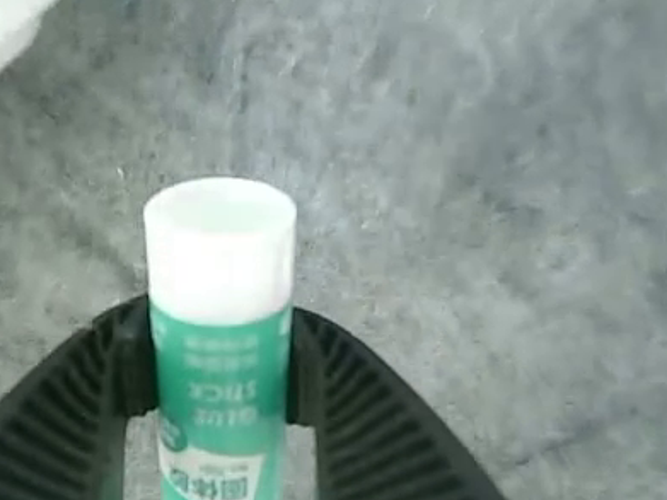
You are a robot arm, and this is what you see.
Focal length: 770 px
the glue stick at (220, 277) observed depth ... 11.1 cm.
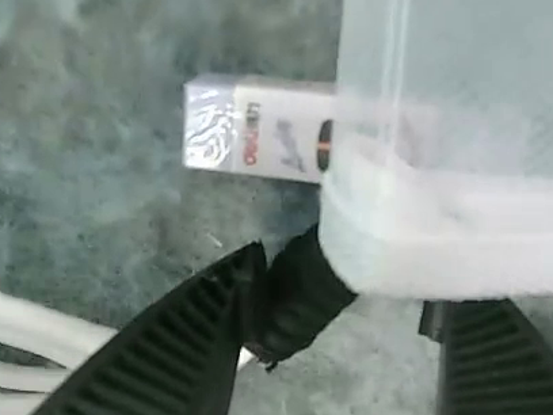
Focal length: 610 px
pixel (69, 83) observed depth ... 12.5 cm.
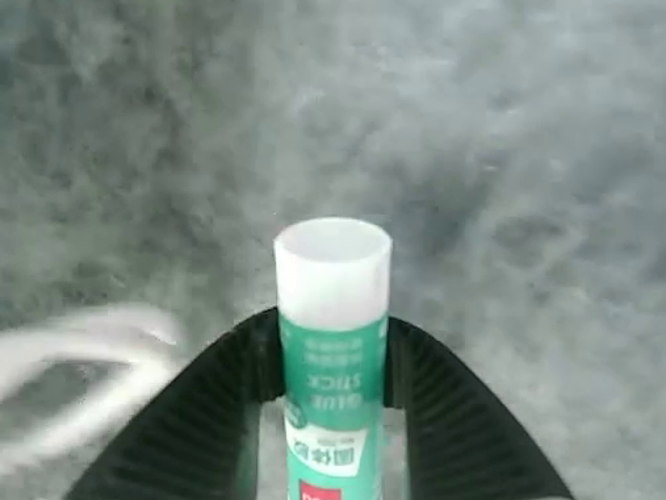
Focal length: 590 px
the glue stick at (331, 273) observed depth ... 10.8 cm.
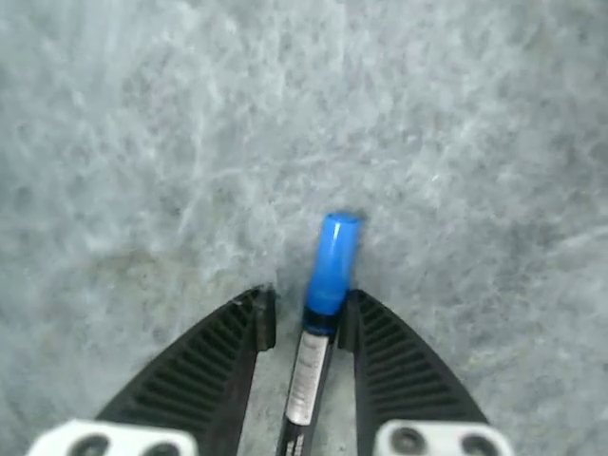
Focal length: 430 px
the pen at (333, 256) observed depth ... 12.4 cm.
